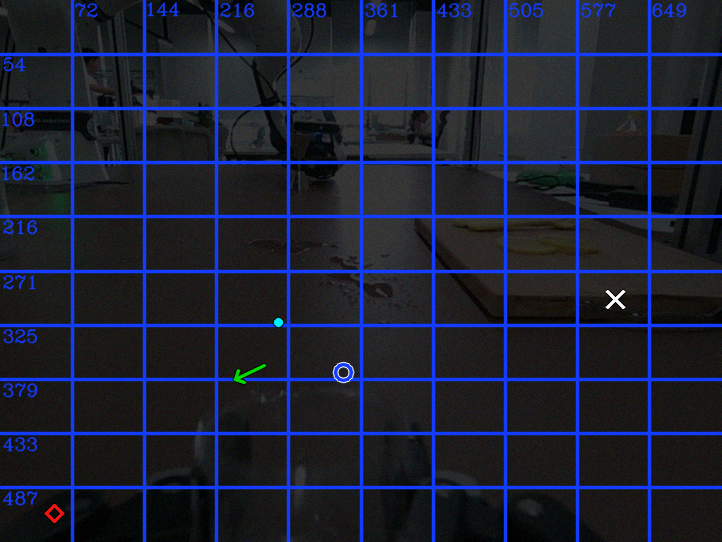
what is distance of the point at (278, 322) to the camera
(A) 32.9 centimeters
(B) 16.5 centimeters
A
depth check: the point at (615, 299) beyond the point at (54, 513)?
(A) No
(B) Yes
B
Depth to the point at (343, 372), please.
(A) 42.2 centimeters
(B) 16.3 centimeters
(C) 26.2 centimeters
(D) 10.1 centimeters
C
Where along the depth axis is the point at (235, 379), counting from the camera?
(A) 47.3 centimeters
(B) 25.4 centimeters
B
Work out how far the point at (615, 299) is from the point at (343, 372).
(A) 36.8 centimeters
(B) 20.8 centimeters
B
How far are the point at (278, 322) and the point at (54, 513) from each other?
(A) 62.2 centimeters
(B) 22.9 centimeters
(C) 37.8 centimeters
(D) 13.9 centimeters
B
